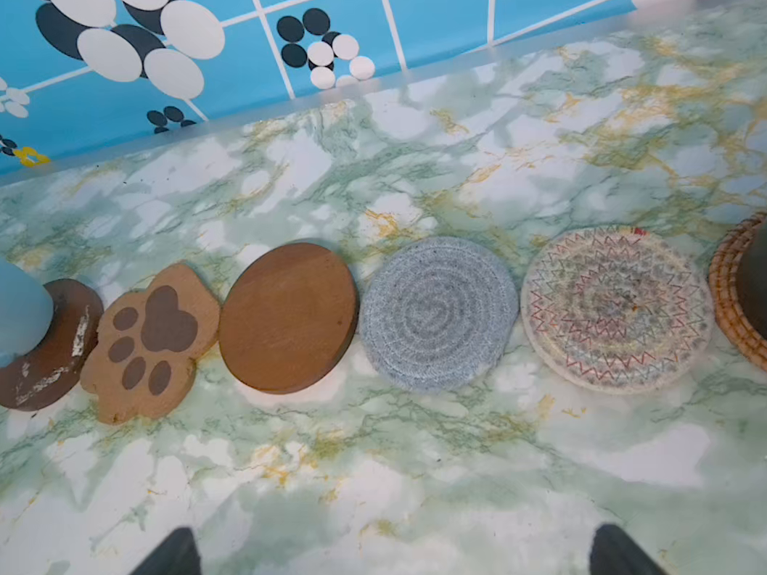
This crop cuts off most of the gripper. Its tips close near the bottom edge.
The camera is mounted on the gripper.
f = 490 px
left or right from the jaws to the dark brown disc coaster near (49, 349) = left
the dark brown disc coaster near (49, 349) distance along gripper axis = 28.2 centimetres
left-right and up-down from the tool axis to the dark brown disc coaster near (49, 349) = left: 28.7 centimetres; down: 15.0 centimetres
